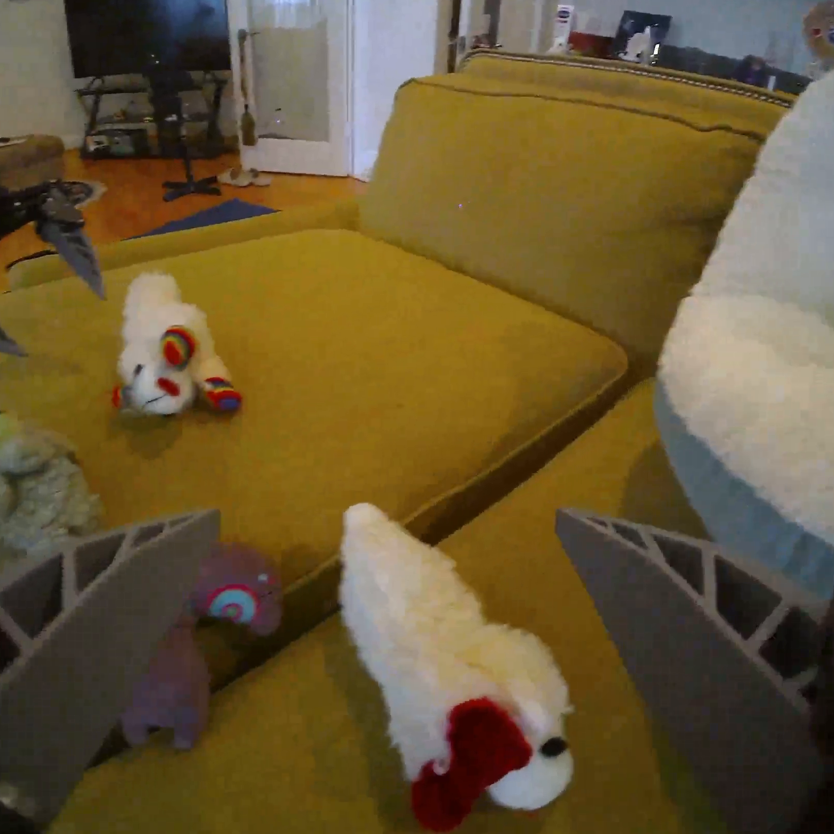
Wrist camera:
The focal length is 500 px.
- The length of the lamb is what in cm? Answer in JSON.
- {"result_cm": 13}
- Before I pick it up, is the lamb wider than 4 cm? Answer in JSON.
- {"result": true}
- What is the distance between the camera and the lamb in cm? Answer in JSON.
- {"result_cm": 21}
